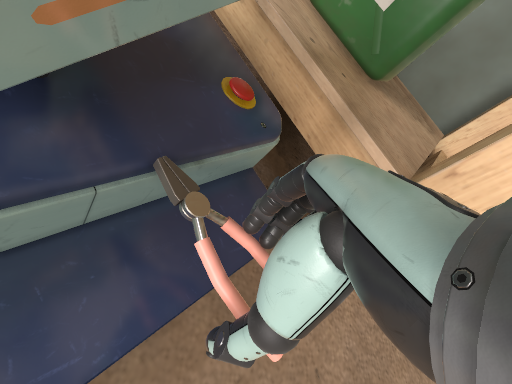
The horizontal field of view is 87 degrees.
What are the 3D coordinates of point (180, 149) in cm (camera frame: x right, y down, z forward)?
(-6.2, -3.5, 22.2)

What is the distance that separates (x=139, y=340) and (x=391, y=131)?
443 millimetres

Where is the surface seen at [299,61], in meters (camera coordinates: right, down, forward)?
(0.065, -0.196, 0.406)

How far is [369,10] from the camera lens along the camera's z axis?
0.49 meters

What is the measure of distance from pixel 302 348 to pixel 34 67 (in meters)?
0.47

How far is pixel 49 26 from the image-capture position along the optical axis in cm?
10.6

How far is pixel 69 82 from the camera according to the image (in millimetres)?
191

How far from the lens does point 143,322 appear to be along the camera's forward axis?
202mm

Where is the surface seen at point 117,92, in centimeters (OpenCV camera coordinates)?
(-10.9, -7.8, 21.3)

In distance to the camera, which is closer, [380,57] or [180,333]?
[180,333]

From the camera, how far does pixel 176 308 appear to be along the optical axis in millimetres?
221

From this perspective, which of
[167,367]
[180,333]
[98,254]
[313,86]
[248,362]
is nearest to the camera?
[248,362]

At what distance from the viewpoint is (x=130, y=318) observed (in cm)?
19.8

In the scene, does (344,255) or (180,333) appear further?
(180,333)

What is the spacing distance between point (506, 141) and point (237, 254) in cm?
29.7

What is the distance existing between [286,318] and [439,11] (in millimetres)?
559

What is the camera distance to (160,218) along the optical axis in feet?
0.83

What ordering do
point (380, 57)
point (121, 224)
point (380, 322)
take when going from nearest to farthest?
point (380, 322) → point (121, 224) → point (380, 57)

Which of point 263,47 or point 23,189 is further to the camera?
point 263,47

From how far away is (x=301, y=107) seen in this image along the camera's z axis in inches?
16.75

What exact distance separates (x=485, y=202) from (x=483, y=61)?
0.61 m

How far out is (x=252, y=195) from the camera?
342 mm

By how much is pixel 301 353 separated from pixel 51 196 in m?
0.41
